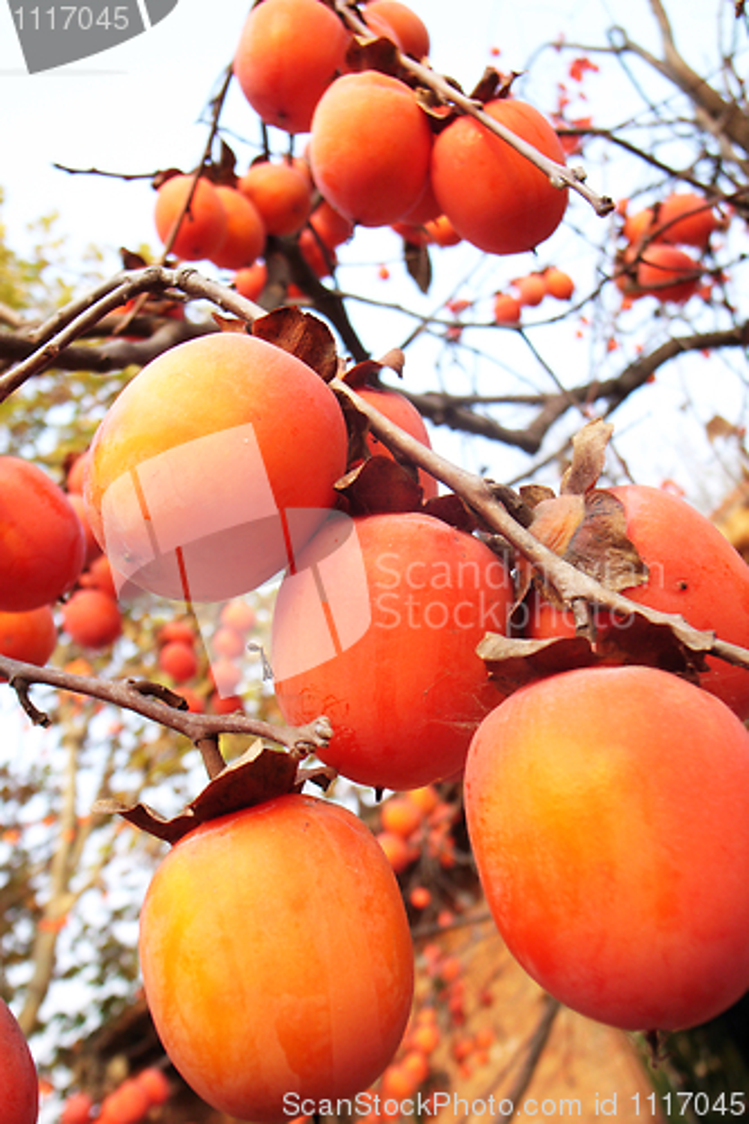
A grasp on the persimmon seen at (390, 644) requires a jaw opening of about 5.9 centimeters.
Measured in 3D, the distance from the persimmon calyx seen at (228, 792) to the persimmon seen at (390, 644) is 5.4 centimeters.
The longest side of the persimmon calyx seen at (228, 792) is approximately 5.9 centimeters.
